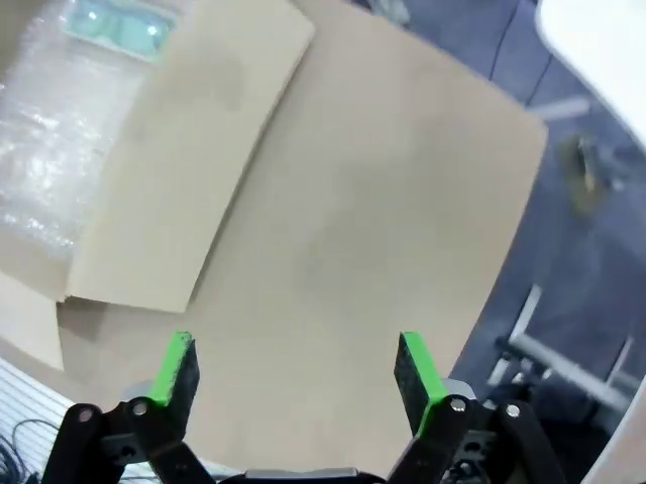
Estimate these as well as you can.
- Are the camera and the case at pixel (116,24) separated by more than 0.2 m?
= yes
- Are the camera and the point at (457,39) separated by more than 0.63 m?
= yes
- Are the camera and the point at (204,126) separated by more than 0.4 m?
= no
- Are the camera and the point at (273,359) separated by more than 0.22 m?
= yes
- Are the camera and the point at (459,43) separated by more than 0.7 m?
= yes
- Are the camera and the point at (573,409) separated by more than 0.8 m?
= yes
- From this vantage point, how far off is the point at (196,132) (m)?
= 0.301
- depth from camera for the point at (133,406)
Give it in m.
= 0.085
